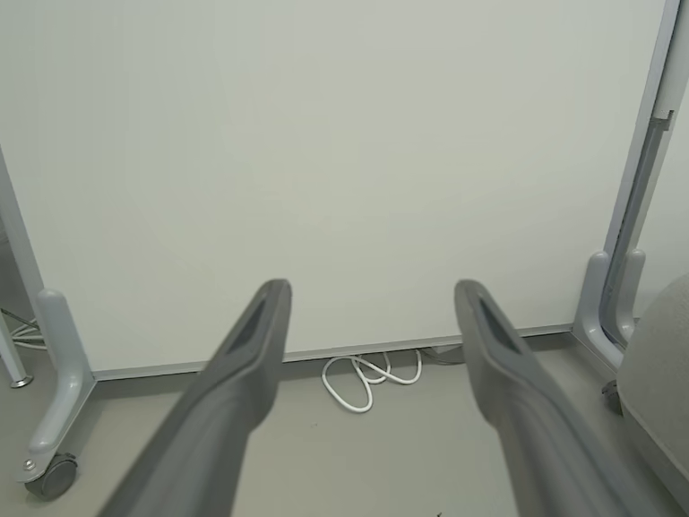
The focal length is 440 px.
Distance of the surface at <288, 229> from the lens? 700 mm from the camera.
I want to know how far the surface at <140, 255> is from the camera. Looks like 698 mm.
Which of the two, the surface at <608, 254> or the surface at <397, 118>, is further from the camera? My answer is the surface at <608, 254>.
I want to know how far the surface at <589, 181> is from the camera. It's about 713 mm away.
